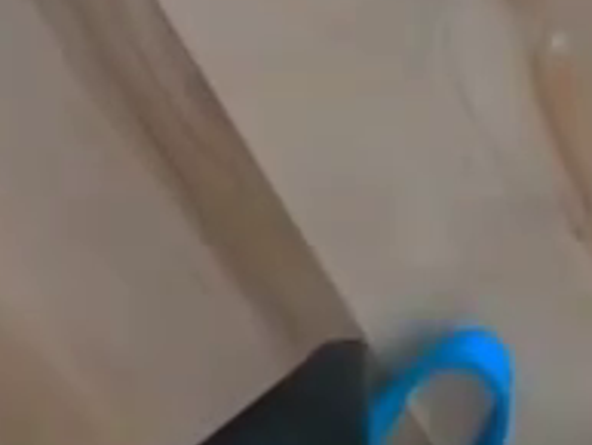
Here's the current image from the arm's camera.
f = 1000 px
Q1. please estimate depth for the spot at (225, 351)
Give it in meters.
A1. about 0.144 m

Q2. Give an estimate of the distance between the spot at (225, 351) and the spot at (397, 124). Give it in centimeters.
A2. about 4.2 cm

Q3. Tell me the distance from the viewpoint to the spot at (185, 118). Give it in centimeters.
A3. about 13.2 cm

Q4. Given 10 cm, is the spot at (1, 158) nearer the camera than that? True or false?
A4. false

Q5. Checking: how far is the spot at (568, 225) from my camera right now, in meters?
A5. about 0.127 m

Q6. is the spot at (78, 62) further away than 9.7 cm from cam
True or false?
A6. true

